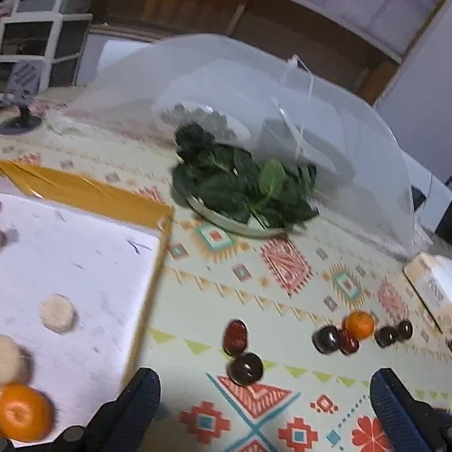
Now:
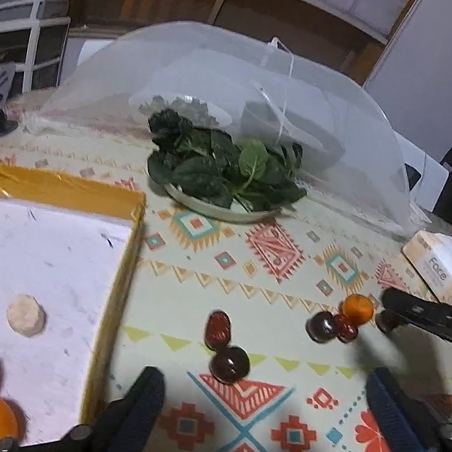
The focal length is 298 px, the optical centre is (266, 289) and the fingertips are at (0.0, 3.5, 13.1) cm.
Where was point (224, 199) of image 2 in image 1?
[243, 214]
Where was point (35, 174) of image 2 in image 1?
[63, 175]
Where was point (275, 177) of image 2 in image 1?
[291, 197]
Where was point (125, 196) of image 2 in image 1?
[153, 207]
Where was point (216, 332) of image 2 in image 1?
[234, 339]
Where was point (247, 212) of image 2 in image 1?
[262, 228]
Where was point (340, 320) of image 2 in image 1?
[343, 334]
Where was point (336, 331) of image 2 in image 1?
[339, 344]
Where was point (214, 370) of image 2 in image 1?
[231, 373]
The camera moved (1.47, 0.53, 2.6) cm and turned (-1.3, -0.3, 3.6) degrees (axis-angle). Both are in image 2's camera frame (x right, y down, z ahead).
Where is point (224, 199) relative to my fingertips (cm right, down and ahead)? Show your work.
Same point in image 1: (243, 214)
Lens distortion: small
Corrected for the turn = (243, 214) rotated by (1.3, 0.3, -3.6) degrees = (240, 208)
Shift in x = 240 - 224 = 16 px
Pixels from centre = 240 - 266 = -26 px
Depth = (focal length * move right - pixels from centre * move ahead) / shift = (298 * 1.47 - (-26) * 2.6) / 16 = (438.06 - (-67.6)) / 16 = 505.66 / 16 = 31.6 cm
Right of the camera: about -4.6 cm
Down from the camera: about -10.0 cm
From the fingertips = (right, down, depth) - fingertips = (-4.6, -10.0, 31.6) - (0.0, 3.5, 13.1) = (-4.6, -13.5, 18.5) cm
Is that point where the fingertips would close? no
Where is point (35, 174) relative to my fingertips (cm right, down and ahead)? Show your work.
Same point in image 1: (63, 175)
Lens distortion: too large to triangulate
Estimated depth: about 20.0 cm
Right of the camera: about -21.7 cm
Down from the camera: about -10.9 cm
From the fingertips = (right, down, depth) - fingertips = (-21.7, -10.9, 20.0) - (0.0, 3.5, 13.1) = (-21.7, -14.4, 6.9) cm
Is that point where the fingertips would close? no
